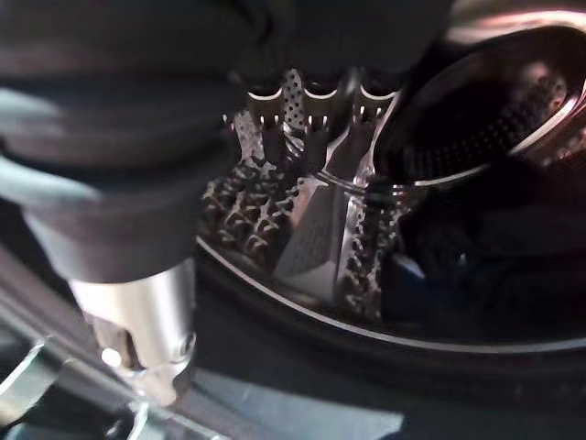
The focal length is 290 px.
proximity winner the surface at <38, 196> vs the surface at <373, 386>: surface at <38, 196>
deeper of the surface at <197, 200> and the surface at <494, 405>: surface at <494, 405>
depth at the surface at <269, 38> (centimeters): 6
